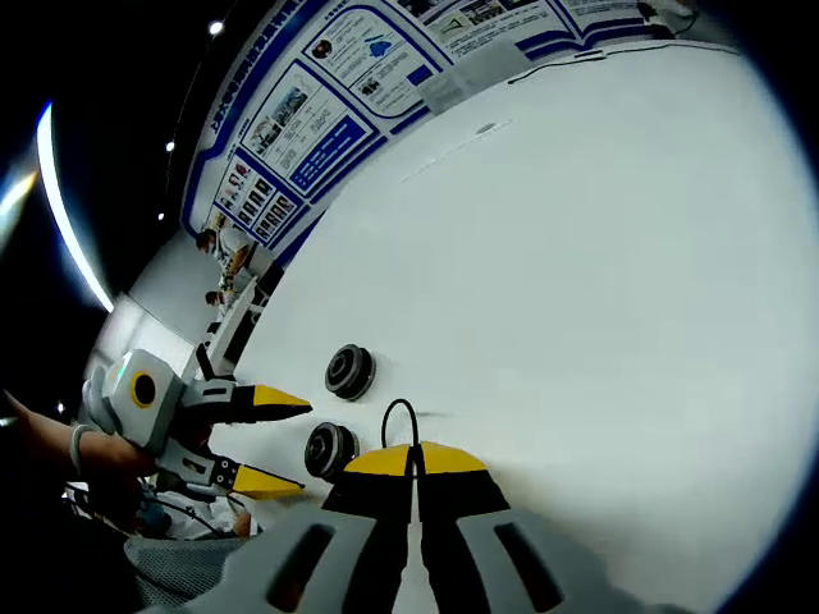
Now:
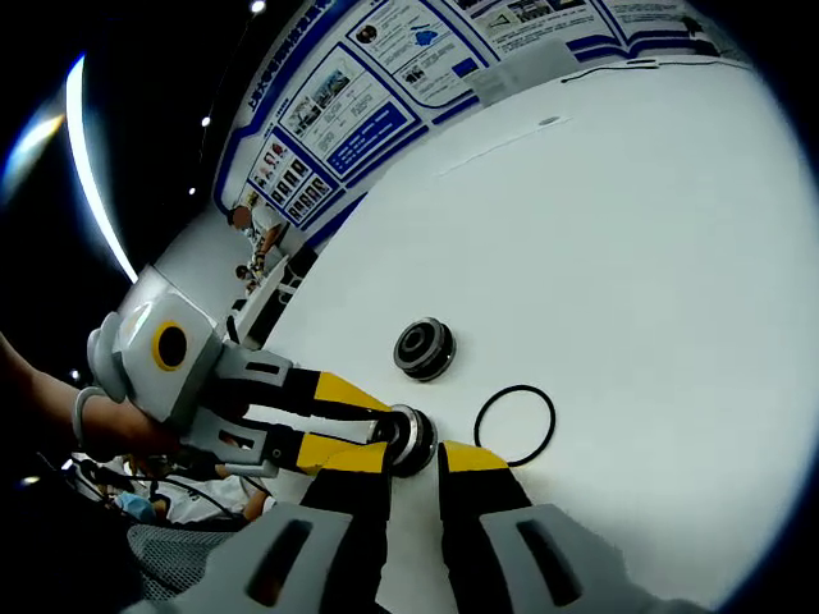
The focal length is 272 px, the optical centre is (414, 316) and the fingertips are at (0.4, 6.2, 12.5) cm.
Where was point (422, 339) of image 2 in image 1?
[344, 364]
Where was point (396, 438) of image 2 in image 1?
[322, 451]
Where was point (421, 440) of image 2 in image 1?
[342, 453]
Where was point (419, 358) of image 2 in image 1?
[342, 381]
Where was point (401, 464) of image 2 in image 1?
[328, 473]
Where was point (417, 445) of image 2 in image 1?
[337, 458]
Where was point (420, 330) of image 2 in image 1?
[343, 356]
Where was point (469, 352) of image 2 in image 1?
[389, 371]
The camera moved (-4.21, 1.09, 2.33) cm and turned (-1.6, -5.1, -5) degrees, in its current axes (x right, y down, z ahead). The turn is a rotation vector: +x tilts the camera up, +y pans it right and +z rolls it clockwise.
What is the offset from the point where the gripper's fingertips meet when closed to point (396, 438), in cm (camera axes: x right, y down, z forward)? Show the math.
In image 1: (322, 451)
Lens distortion: too large to triangulate
Depth by eye ≈ 13.9 cm
Right of the camera ≈ -1.0 cm
Down from the camera ≈ 6.7 cm
From the fingertips = (right, down, depth) − fingertips = (-1.0, 6.7, 13.9) − (0.4, 6.2, 12.5) = (-1.4, 0.5, 1.4) cm
Between the fingers? maybe
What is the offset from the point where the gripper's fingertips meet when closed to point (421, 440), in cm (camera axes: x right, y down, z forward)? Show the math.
In image 1: (342, 453)
Lens distortion: too large to triangulate
Depth by eye ≈ 13.5 cm
Right of the camera ≈ 0.4 cm
Down from the camera ≈ 6.7 cm
From the fingertips = (right, down, depth) − fingertips = (0.4, 6.7, 13.5) − (0.4, 6.2, 12.5) = (0.0, 0.5, 1.0) cm
Between the fingers? maybe
